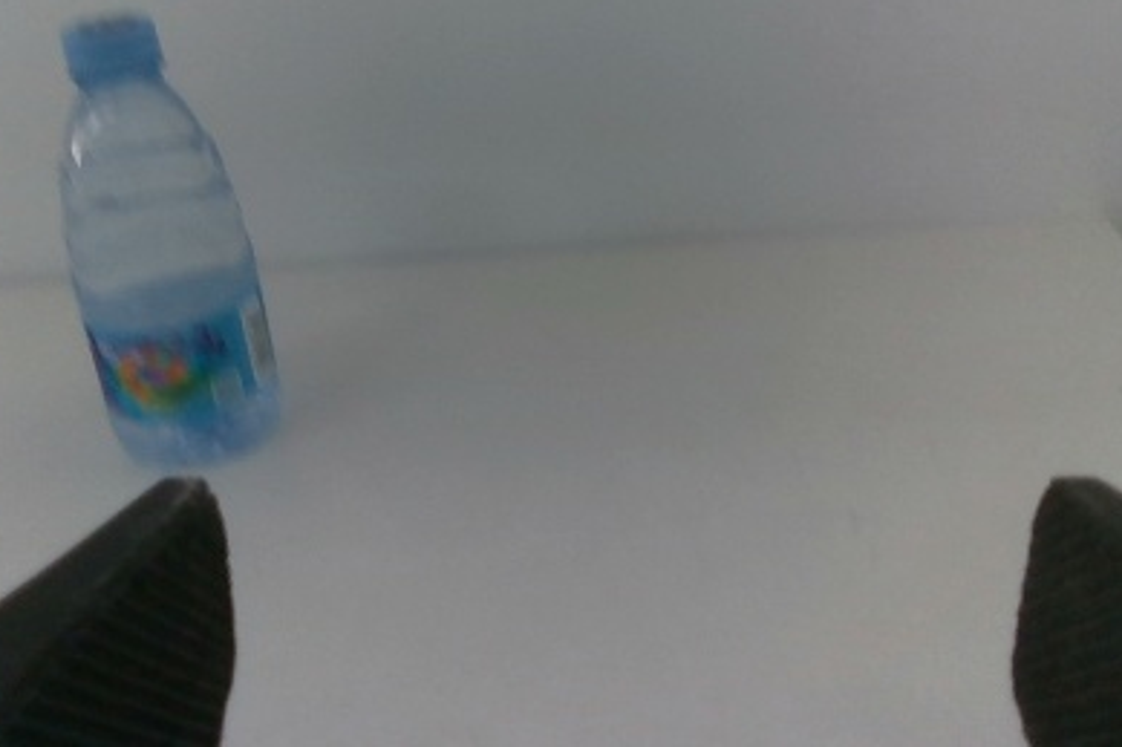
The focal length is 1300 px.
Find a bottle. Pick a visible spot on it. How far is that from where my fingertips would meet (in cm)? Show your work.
Where the fingertips would meet: pixel (617, 586), depth: about 11.9 cm
Bottle: pixel (162, 255), depth: about 47.9 cm
Forward = object depth - fingertip depth = 47.9 - 11.9 = 36.0 cm
Right of the fingertips: about -14.5 cm
Down from the fingertips: about -2.4 cm
Straight-line distance = sqrt(forward^2 + right^2 + down^2) = sqrt(36.0^2 + (-14.5)^2 + (-2.4)^2) = 38.9 cm
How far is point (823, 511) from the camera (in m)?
0.443
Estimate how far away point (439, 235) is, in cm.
66.6
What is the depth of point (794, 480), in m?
0.461
